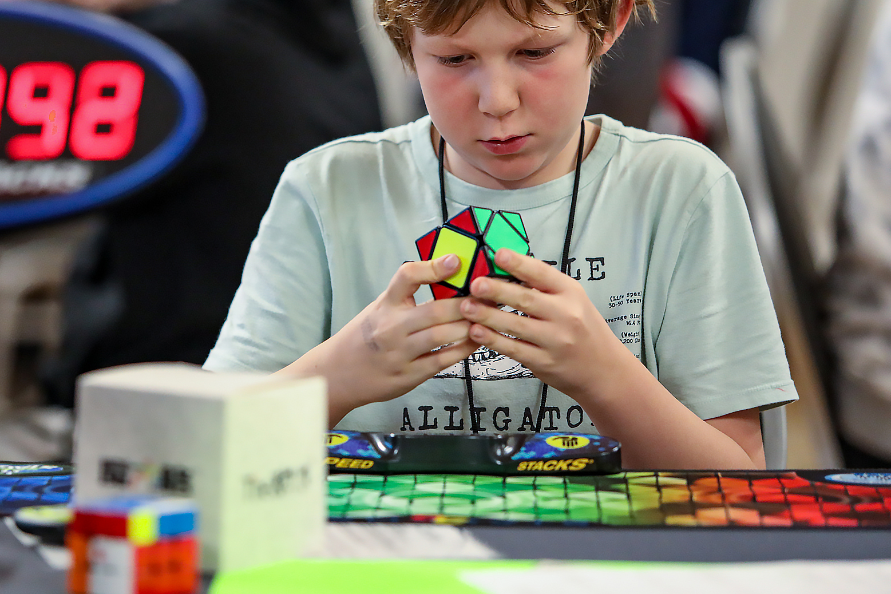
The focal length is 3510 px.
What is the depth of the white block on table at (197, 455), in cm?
217.7
